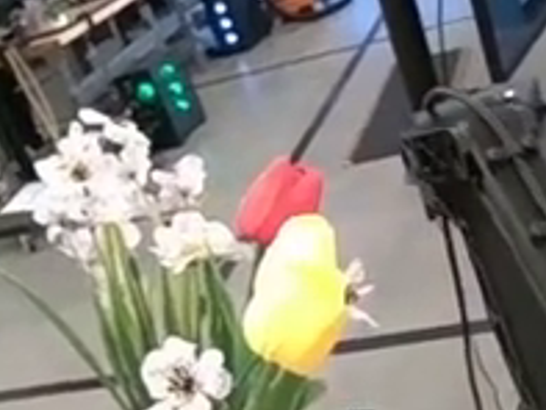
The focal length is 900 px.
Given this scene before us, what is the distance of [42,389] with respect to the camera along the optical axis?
10.241 ft

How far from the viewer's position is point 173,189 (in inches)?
17.50

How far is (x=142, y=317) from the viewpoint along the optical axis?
44.6 centimetres

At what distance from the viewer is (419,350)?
8.488 ft

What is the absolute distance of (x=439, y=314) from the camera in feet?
8.956

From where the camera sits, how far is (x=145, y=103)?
15.981 feet

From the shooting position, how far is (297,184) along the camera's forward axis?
0.428 meters

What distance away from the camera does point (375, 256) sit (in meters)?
3.211

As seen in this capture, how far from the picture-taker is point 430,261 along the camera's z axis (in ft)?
9.949
